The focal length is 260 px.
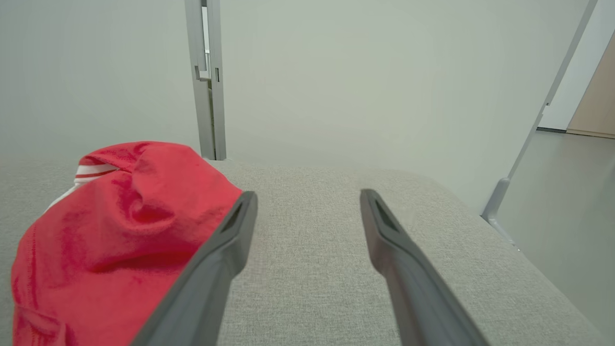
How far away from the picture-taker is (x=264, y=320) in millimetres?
219

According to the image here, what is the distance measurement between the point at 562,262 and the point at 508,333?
1.524m

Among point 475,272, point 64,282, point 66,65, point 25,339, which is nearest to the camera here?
point 25,339

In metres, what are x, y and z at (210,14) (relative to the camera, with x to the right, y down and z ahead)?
(-0.240, -0.392, 0.628)

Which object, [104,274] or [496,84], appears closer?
[104,274]

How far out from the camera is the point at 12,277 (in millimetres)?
195

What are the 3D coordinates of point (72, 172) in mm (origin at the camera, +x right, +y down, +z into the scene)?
(-373, -1, 386)

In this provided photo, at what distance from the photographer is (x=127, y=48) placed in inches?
25.35

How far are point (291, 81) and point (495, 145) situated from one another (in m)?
0.713

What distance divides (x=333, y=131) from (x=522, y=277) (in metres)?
0.578

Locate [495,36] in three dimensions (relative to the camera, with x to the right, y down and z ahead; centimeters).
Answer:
(51.8, -37.8, 71.4)

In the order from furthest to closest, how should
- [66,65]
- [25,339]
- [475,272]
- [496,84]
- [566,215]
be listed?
1. [566,215]
2. [496,84]
3. [66,65]
4. [475,272]
5. [25,339]

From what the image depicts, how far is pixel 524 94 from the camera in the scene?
2.628ft

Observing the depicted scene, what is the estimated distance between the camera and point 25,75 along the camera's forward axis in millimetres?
641

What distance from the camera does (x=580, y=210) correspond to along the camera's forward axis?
5.728 feet

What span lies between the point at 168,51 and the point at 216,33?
0.136 meters

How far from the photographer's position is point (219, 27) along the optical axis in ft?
2.109

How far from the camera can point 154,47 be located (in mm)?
650

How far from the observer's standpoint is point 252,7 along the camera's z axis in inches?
24.82

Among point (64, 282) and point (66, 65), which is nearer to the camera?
point (64, 282)

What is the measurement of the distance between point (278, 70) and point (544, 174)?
2615 mm

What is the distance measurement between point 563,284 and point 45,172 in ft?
5.956

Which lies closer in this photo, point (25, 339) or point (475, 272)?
point (25, 339)
